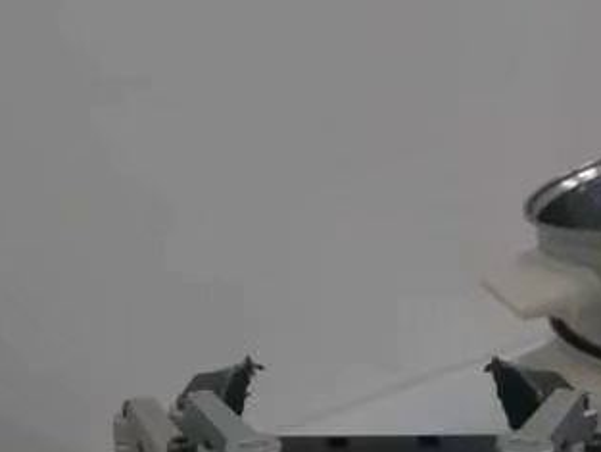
viewer distance to the surface at column 384, row 131 (centimeters): 68.0
the surface at column 254, row 74 z-depth (centimeters): 65.8
the surface at column 425, row 6 depth (from camera) (centimeters): 65.7
measured depth of the surface at column 384, row 347 (centimeters): 72.8
